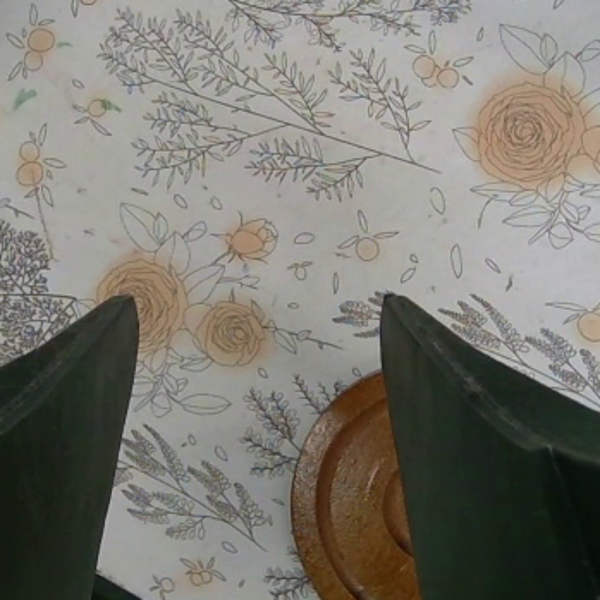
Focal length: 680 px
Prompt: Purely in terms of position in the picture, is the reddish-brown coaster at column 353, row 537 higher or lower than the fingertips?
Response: Lower.

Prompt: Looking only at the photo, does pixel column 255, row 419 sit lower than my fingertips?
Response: Yes.

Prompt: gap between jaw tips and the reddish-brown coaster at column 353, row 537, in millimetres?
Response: Approximately 146 millimetres.

